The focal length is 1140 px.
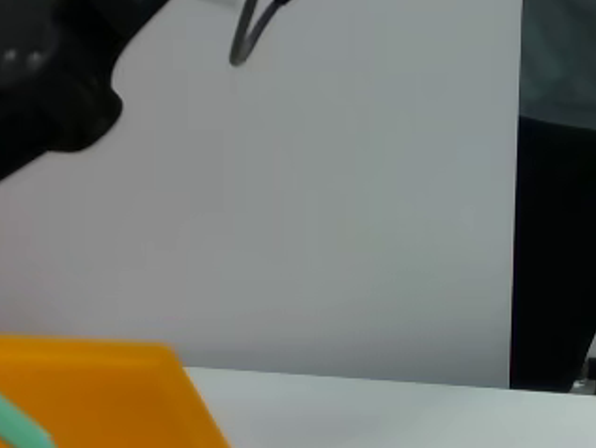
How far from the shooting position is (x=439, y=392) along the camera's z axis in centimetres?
75.1

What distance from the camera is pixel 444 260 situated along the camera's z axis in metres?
0.79

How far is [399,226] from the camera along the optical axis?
2.595 feet

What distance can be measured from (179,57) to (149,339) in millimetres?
208

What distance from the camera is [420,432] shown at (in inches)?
27.05

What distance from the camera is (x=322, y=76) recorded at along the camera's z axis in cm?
77.3

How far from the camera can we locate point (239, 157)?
0.80 meters

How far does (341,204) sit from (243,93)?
102 mm

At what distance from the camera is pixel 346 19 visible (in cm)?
76.1

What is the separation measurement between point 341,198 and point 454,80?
0.369 feet

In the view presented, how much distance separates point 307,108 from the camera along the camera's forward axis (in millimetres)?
781

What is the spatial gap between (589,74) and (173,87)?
37.2cm

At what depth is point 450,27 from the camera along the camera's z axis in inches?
29.59

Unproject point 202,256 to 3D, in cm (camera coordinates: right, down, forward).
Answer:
(-6.9, 2.4, 82.0)

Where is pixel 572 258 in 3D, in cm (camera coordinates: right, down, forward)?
(25.1, 3.2, 104.3)

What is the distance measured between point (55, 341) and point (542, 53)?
603 mm

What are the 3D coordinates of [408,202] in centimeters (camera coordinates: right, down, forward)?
(7.6, -1.5, 78.6)

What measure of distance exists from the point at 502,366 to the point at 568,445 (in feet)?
0.46
